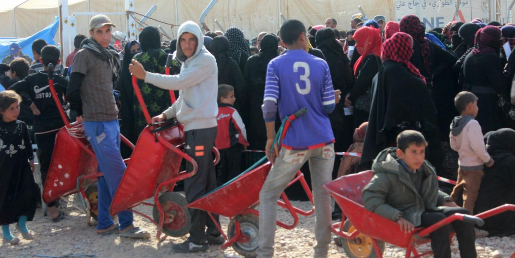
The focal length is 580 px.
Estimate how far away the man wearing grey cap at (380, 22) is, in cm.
1061.7
